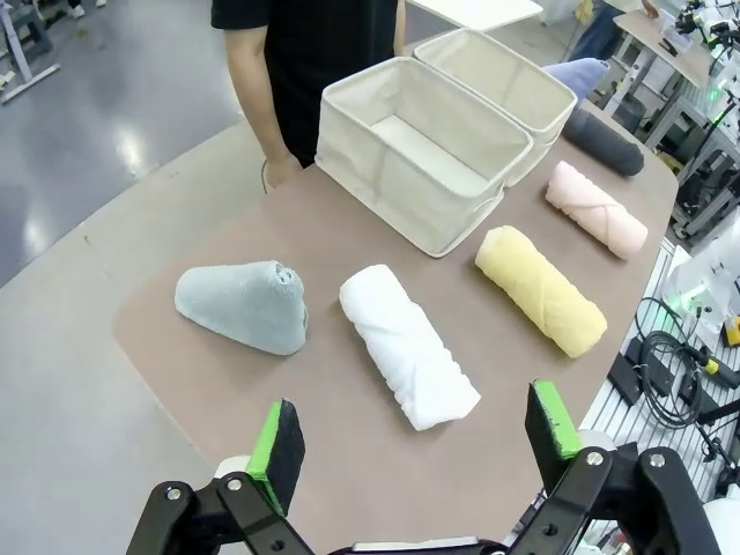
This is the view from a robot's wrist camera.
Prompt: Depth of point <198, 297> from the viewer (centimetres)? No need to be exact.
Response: About 50cm.

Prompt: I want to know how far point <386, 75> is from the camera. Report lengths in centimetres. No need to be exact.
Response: About 67cm.

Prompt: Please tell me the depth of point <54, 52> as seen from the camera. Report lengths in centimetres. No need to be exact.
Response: About 213cm.

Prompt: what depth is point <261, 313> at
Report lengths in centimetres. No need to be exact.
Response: About 42cm.

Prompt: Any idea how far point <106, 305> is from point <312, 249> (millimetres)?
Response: About 1204mm.

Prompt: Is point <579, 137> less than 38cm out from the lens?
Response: No.

